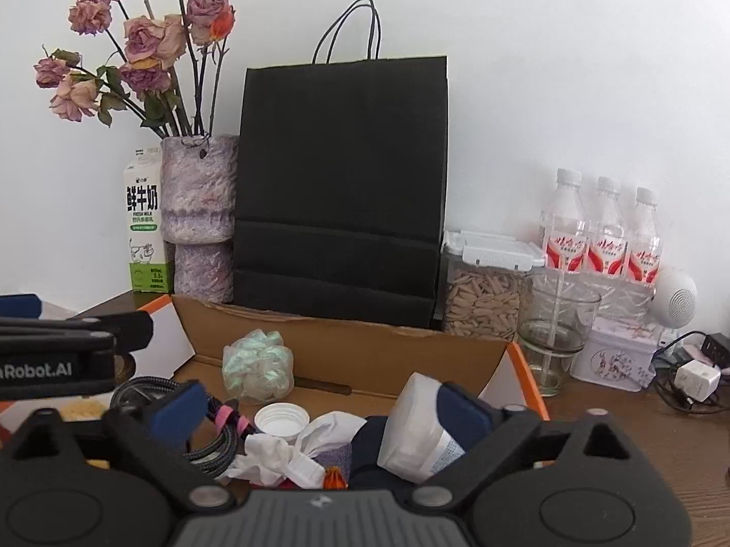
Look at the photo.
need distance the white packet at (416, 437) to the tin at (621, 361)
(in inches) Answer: 12.5 in
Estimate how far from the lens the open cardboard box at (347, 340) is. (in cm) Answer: 32.6 cm
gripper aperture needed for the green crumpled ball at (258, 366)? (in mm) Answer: 61 mm
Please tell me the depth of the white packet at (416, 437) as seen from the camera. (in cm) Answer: 18.1 cm
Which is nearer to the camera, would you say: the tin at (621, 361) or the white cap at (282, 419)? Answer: the white cap
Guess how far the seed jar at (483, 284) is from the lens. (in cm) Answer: 38.8 cm
